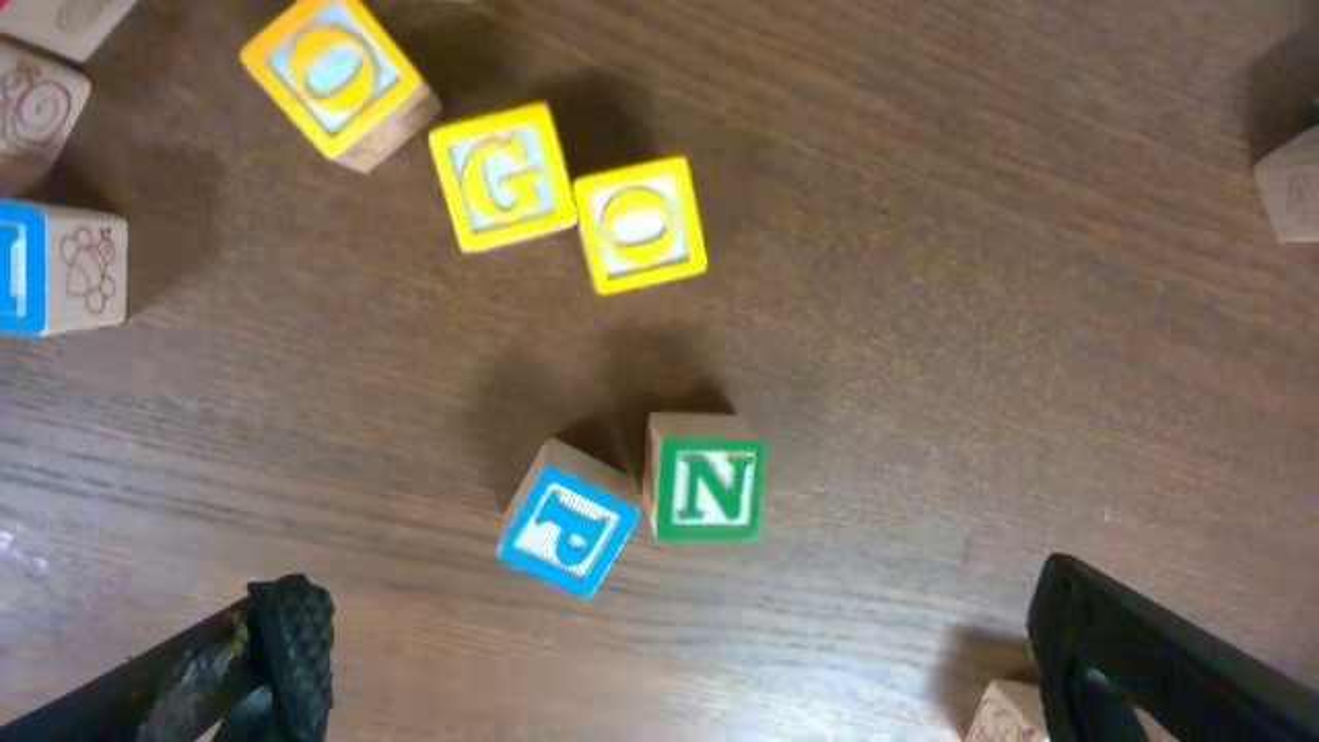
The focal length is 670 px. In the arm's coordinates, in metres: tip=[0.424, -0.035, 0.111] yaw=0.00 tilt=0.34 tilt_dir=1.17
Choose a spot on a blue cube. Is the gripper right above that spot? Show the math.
Blue cube: at (567, 530)
Spot straight below the gripper: (606, 424)
Error right in the image: about -0.013 m
Error up in the image: about -0.023 m
Image right, in the arm's axes = (cos(yaw), sin(yaw)) = (cos(0.00), sin(0.00)) = (1.000, 0.000)
Image up, in the arm's axes = (-sin(yaw), cos(yaw)) = (0.000, 1.000)
Move = error right * image right + error up * image up = -0.013 * (1.000, 0.000) + (-0.023) * (0.000, 1.000) = (-0.013, -0.023) m
Target = tip + move = (0.424, -0.035) + (-0.013, -0.023) = (0.411, -0.058) m
Distance to move = sqrt((-0.013)^2 + (-0.023)^2) = 0.026 m
Lined up (within 0.02 m)? 0.026 >= 0.02, so no
